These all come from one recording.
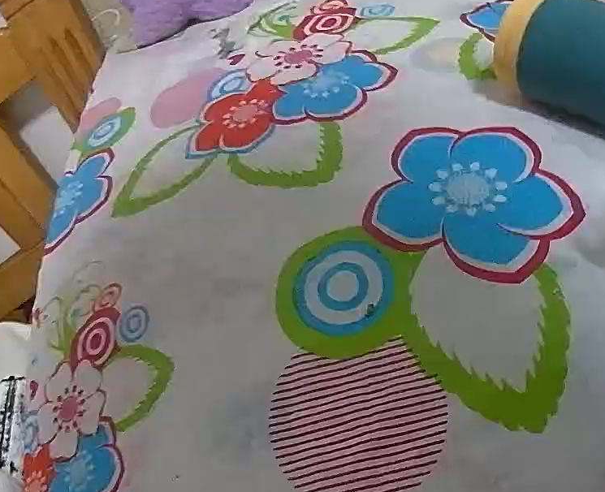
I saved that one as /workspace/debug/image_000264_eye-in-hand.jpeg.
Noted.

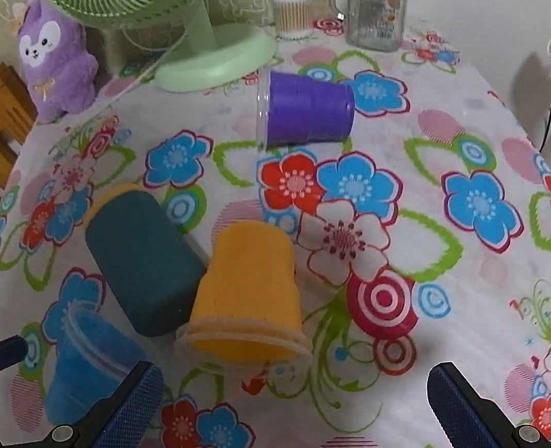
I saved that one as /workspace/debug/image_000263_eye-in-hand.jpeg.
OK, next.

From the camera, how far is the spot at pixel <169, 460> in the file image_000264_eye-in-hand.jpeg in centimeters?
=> 15.9 cm.
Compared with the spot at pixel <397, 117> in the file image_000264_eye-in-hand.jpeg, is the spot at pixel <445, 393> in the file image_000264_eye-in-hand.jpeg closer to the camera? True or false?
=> True.
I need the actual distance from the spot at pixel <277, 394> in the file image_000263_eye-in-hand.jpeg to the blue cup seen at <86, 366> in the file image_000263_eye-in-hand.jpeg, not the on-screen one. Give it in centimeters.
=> 12.4 cm.
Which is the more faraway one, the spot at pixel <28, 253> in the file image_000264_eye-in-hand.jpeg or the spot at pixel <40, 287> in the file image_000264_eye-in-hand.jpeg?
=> The spot at pixel <28, 253> in the file image_000264_eye-in-hand.jpeg.
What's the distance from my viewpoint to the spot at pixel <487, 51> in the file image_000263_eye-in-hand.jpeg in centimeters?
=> 49.1 cm.
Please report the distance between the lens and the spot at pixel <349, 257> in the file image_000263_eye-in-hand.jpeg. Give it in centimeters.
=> 22.8 cm.
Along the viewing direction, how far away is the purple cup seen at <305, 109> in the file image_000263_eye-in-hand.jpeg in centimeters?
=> 24.9 cm.
